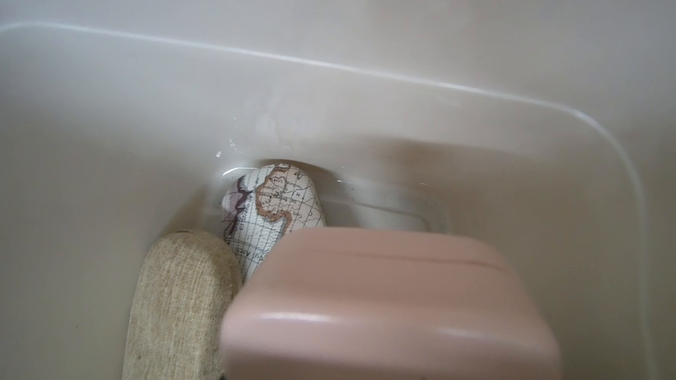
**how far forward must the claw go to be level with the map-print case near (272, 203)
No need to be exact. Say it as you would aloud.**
three inches

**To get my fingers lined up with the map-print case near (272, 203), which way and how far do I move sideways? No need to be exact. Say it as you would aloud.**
two inches to the left

